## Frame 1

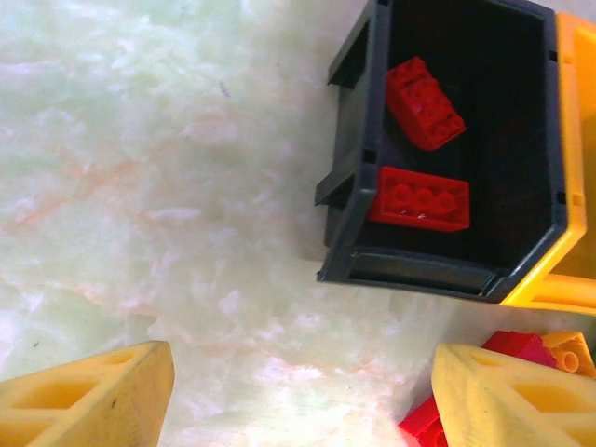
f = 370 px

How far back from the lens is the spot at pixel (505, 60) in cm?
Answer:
Measured from the camera, the spot at pixel (505, 60) is 24.5 cm away.
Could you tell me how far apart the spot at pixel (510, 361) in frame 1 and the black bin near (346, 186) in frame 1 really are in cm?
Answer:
The 3D distance between the spot at pixel (510, 361) in frame 1 and the black bin near (346, 186) in frame 1 comes to 12.4 cm.
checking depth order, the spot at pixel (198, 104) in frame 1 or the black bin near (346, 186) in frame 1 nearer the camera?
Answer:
The nearer to the camera, of the spot at pixel (198, 104) in frame 1 and the black bin near (346, 186) in frame 1, is the black bin near (346, 186) in frame 1.
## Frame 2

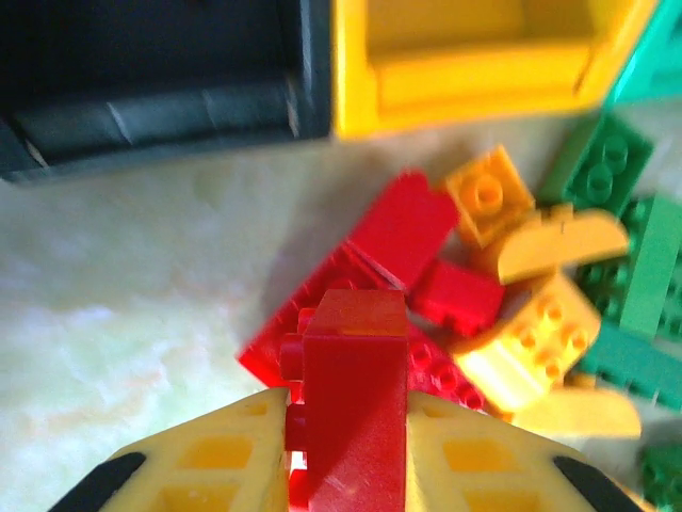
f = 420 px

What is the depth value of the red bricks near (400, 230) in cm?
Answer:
The z-distance from the camera to the red bricks near (400, 230) is 16.8 cm.
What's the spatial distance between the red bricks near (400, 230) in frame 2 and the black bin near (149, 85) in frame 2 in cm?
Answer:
A string stretched from the red bricks near (400, 230) in frame 2 to the black bin near (149, 85) in frame 2 would measure 10.5 cm.
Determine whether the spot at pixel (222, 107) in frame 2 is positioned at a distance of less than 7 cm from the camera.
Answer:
No
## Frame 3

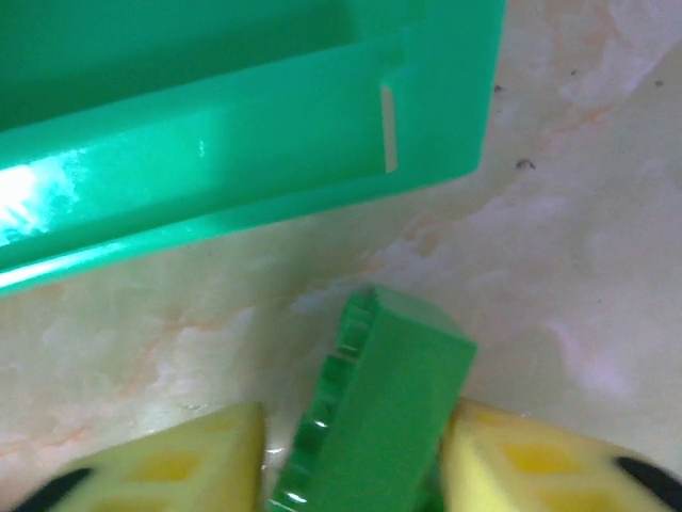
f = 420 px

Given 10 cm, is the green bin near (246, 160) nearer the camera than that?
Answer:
Yes
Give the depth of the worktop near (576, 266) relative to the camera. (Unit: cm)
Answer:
By my estimate, the worktop near (576, 266) is 10.3 cm from the camera.
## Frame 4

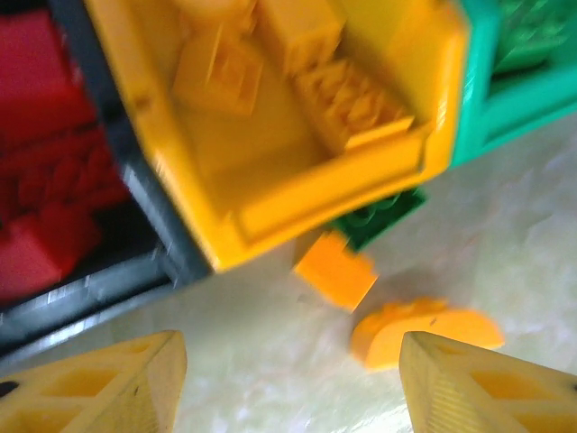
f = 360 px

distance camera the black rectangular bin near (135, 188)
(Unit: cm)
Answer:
The z-distance from the camera to the black rectangular bin near (135, 188) is 11.6 cm.
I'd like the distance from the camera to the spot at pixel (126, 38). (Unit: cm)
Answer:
The z-distance from the camera to the spot at pixel (126, 38) is 11.6 cm.
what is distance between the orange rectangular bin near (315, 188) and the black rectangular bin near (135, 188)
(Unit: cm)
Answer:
The direct distance between the orange rectangular bin near (315, 188) and the black rectangular bin near (135, 188) works out to 7.0 cm.
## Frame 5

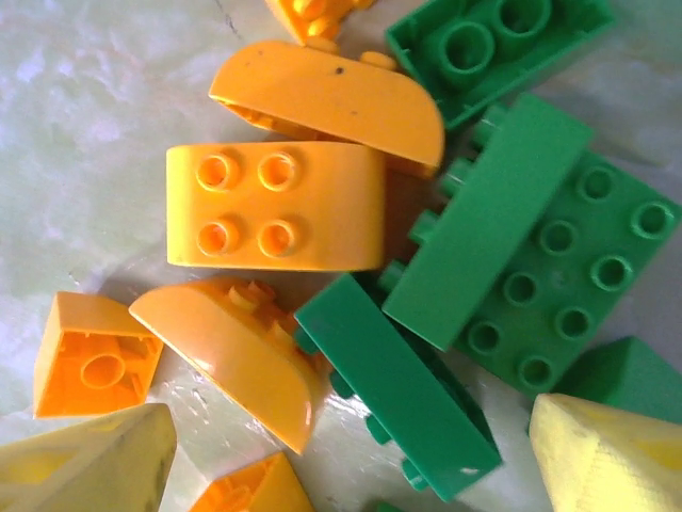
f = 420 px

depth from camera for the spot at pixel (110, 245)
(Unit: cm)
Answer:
The spot at pixel (110, 245) has a depth from the camera of 15.3 cm.
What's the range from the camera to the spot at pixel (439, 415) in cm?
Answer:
Relative to the camera, the spot at pixel (439, 415) sits at a depth of 10.6 cm.
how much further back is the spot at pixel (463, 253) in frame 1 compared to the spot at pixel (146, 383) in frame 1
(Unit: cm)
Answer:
The distance from the camera to the spot at pixel (463, 253) in frame 1 minus the distance to the spot at pixel (146, 383) in frame 1 comes out to 17.2 cm.
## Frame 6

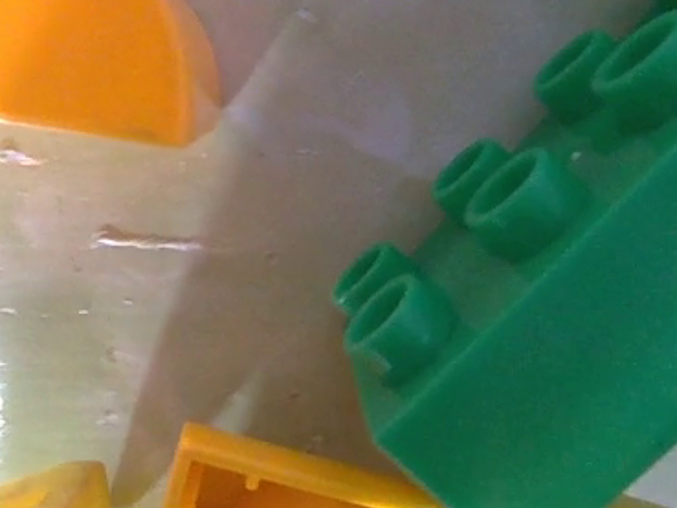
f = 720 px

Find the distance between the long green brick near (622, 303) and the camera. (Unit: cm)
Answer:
The range from the camera to the long green brick near (622, 303) is 5.9 cm.
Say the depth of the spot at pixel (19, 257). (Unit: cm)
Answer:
From the viewpoint of this photo, the spot at pixel (19, 257) is 8.6 cm away.
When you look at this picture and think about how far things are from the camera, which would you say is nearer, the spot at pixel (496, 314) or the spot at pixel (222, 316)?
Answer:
Looking at the spot at pixel (496, 314) and the spot at pixel (222, 316), what sits nearer the lens is the spot at pixel (496, 314).
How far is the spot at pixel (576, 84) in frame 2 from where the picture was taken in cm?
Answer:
The distance between the lens and the spot at pixel (576, 84) in frame 2 is 17.5 cm.
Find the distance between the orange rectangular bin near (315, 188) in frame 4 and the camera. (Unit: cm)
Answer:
The orange rectangular bin near (315, 188) in frame 4 lies at roughly 14.9 cm from the camera.
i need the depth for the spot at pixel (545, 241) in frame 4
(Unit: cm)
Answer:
The camera sees the spot at pixel (545, 241) in frame 4 at a depth of 20.1 cm.
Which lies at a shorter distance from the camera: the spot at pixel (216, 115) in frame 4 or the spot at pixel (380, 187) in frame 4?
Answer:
For the spot at pixel (216, 115) in frame 4 versus the spot at pixel (380, 187) in frame 4, closer to the camera is the spot at pixel (380, 187) in frame 4.
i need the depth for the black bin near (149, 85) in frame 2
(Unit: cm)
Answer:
By my estimate, the black bin near (149, 85) in frame 2 is 14.3 cm from the camera.
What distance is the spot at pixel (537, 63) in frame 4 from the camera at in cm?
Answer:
The spot at pixel (537, 63) in frame 4 has a depth from the camera of 18.8 cm.
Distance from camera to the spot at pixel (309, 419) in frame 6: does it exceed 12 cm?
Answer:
No
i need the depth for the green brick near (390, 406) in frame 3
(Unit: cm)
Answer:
In camera coordinates, the green brick near (390, 406) in frame 3 has a depth of 7.4 cm.
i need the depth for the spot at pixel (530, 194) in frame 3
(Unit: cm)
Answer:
By my estimate, the spot at pixel (530, 194) in frame 3 is 10.2 cm from the camera.
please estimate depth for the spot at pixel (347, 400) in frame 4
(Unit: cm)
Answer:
The range from the camera to the spot at pixel (347, 400) in frame 4 is 17.7 cm.
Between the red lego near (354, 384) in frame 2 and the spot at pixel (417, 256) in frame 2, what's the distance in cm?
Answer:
Going straight from the red lego near (354, 384) in frame 2 to the spot at pixel (417, 256) in frame 2 covers 10.2 cm.
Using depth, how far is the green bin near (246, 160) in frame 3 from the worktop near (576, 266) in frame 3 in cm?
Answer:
Straight-line distance, the green bin near (246, 160) in frame 3 to the worktop near (576, 266) in frame 3: 8.5 cm.
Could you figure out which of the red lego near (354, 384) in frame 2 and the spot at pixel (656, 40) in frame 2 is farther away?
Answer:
Between the spot at pixel (656, 40) in frame 2 and the red lego near (354, 384) in frame 2, the one that lies farther from the camera is the spot at pixel (656, 40) in frame 2.
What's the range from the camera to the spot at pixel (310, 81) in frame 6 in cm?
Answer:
The spot at pixel (310, 81) in frame 6 is at a depth of 8.5 cm.
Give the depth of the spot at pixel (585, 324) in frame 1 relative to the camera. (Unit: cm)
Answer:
The spot at pixel (585, 324) in frame 1 lies at roughly 28.2 cm from the camera.
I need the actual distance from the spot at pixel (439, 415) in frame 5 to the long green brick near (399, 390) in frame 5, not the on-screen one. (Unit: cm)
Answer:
The 3D distance between the spot at pixel (439, 415) in frame 5 and the long green brick near (399, 390) in frame 5 comes to 1.2 cm.
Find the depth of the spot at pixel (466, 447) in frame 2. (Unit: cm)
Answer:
The distance between the lens and the spot at pixel (466, 447) in frame 2 is 6.8 cm.
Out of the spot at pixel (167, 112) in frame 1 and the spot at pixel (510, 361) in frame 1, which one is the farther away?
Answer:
Between the spot at pixel (167, 112) in frame 1 and the spot at pixel (510, 361) in frame 1, the object deeper in the scene is the spot at pixel (167, 112) in frame 1.
